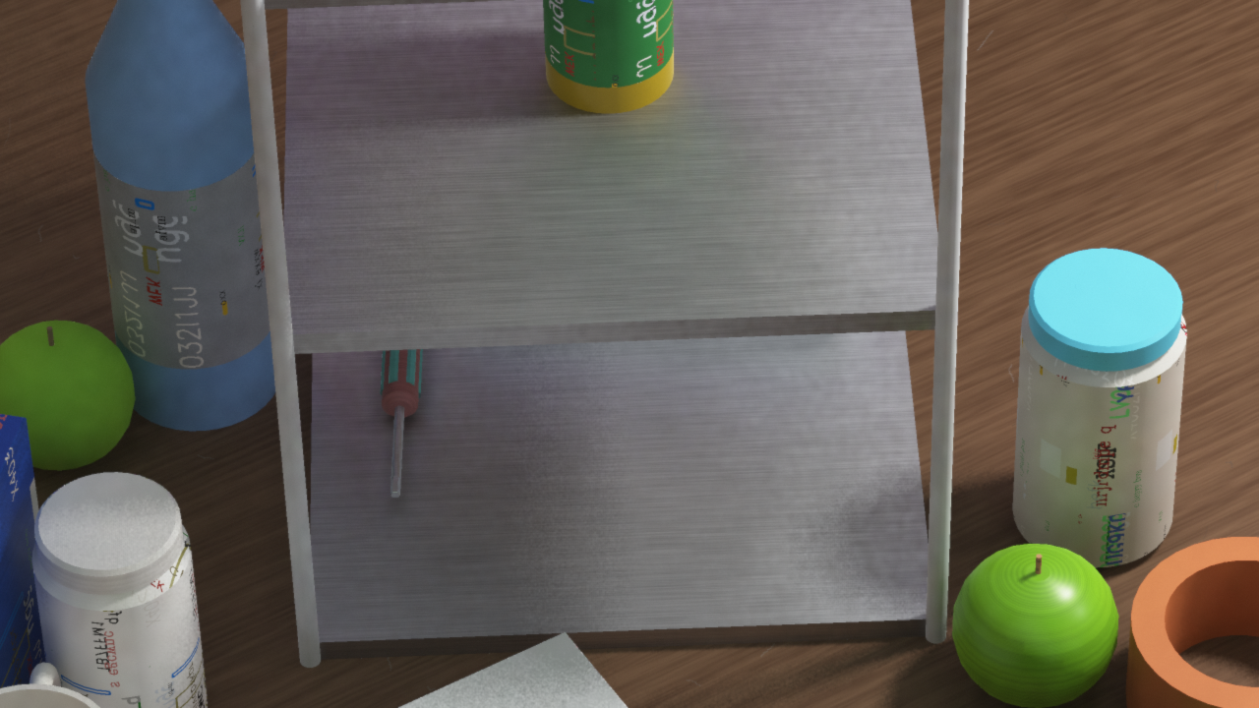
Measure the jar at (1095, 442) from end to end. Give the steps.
Actual span: about 14.5 cm
Endpoints: (1086, 560), (1110, 249)
Span in the image = sqrt((1110 - 1086)^2 + (560 - 249)^2) = 312 px
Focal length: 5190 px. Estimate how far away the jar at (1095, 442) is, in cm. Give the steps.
Distance from the camera = focal length * actual span / span in the image = 5190 * 14.5 / 312 = 241.2 cm
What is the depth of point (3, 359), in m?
2.371
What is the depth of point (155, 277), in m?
2.354
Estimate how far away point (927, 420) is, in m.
2.416
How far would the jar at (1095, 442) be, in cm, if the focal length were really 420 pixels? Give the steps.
Distance from the camera = focal length * actual span / span in the image = 420 * 14.5 / 312 = 19.5 cm
